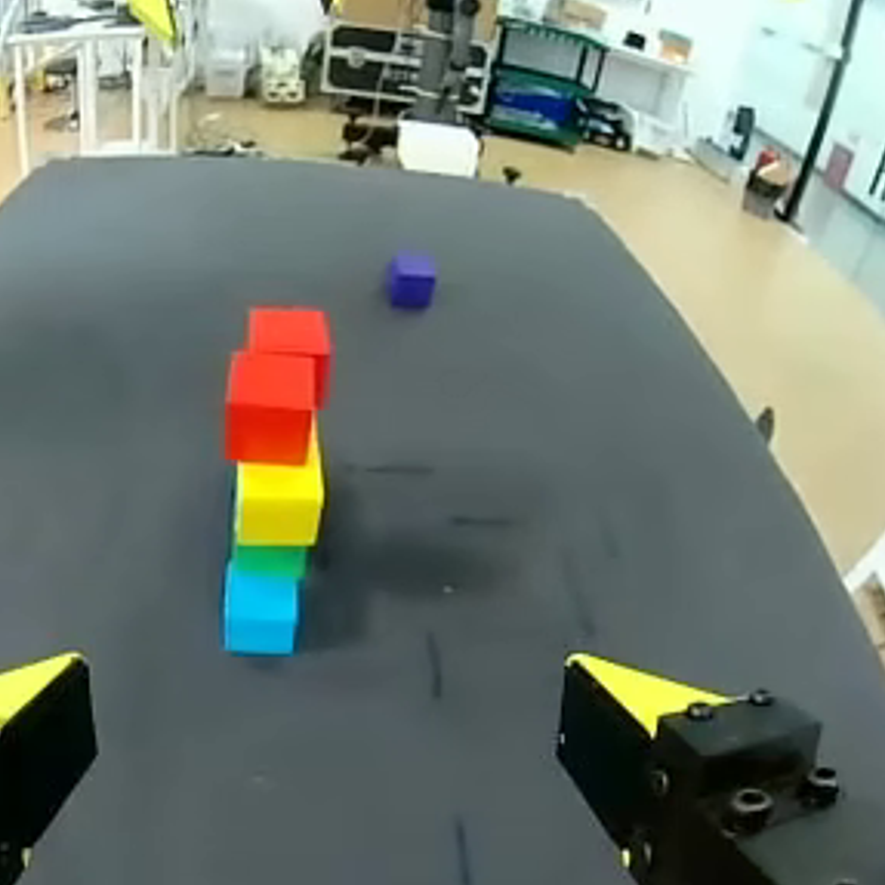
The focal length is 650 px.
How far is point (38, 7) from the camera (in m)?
3.18
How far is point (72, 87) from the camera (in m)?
3.31
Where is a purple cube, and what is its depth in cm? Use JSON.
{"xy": [408, 275], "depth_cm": 48.7}
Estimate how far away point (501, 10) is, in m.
3.68
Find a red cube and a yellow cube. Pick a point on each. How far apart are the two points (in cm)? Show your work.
Red cube: at (272, 390), depth ≈ 22.8 cm
Yellow cube: at (279, 498), depth ≈ 23.2 cm
Difference across the image ≈ 3.8 cm
Depth difference = 23.2 - 22.8 = 0.4 cm
Total distance = √(difference across the image² + depth difference²) = √(3.8² + 0.4²) = 3.8 cm
